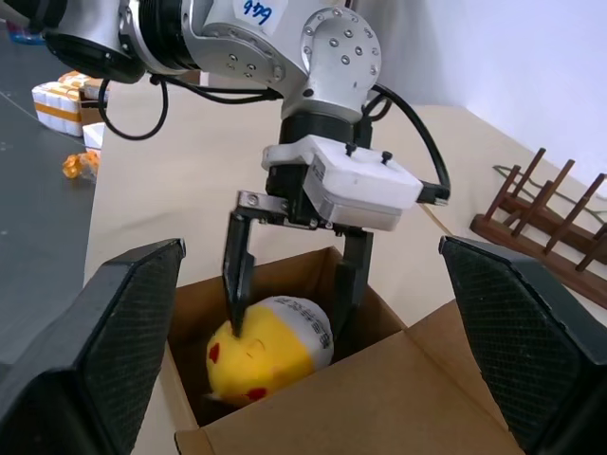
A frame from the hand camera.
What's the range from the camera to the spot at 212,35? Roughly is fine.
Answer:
0.22 m
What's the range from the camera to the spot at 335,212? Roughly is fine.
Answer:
0.16 m
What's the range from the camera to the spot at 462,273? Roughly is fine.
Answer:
0.09 m
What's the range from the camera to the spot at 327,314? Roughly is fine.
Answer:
0.29 m
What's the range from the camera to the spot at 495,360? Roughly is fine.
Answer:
0.08 m
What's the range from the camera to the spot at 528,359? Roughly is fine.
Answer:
0.07 m
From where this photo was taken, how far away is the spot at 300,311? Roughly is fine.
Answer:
0.24 m
